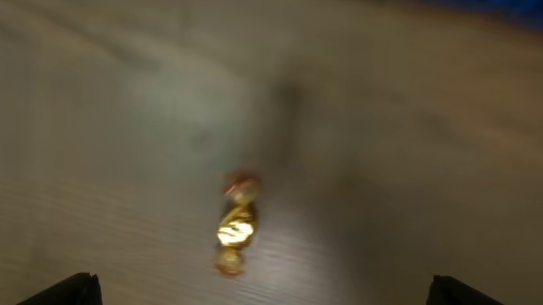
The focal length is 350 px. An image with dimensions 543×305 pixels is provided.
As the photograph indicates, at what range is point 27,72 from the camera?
19.7 cm

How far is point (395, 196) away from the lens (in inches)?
7.88

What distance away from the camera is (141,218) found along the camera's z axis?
8.00 inches

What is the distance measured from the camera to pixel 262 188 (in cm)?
20.1

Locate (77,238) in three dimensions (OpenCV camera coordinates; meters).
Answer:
(-0.116, 0.051, 0.205)

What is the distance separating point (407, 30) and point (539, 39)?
0.233 ft

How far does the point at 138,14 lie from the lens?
0.194 meters

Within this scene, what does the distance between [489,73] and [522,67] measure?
0.69 inches

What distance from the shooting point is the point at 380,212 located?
20.1cm

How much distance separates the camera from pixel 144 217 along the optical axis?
0.667 ft

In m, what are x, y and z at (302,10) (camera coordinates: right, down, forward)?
(0.017, -0.077, 0.193)

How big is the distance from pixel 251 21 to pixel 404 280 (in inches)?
6.79

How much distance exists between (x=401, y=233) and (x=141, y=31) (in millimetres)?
186

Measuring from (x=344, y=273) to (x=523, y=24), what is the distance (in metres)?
0.168

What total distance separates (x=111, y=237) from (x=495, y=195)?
0.735ft

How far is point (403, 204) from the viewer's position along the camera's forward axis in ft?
0.658

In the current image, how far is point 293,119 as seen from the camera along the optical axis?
197 mm

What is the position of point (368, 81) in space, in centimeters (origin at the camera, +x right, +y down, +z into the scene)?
(5.4, -3.9, 19.5)
